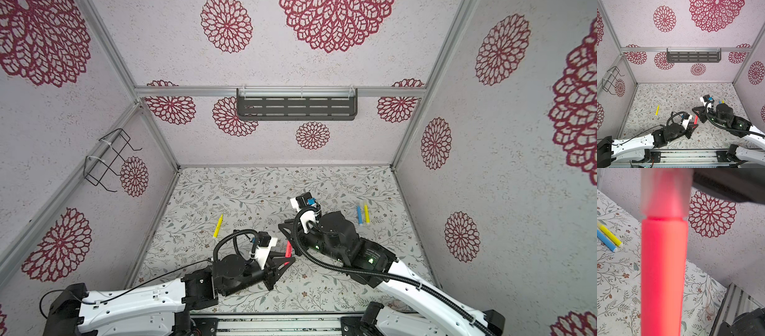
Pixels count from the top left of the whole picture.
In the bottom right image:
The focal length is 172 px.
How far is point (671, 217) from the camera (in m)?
0.054
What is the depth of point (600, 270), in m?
0.445
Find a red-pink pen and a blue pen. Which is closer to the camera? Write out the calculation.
Red-pink pen: at (662, 297), depth ~ 5.9 cm
Blue pen: at (603, 240), depth ~ 52.0 cm
Compare the depths: 5.9 < 52.0
Closer to the camera: red-pink pen
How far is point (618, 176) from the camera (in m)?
0.751
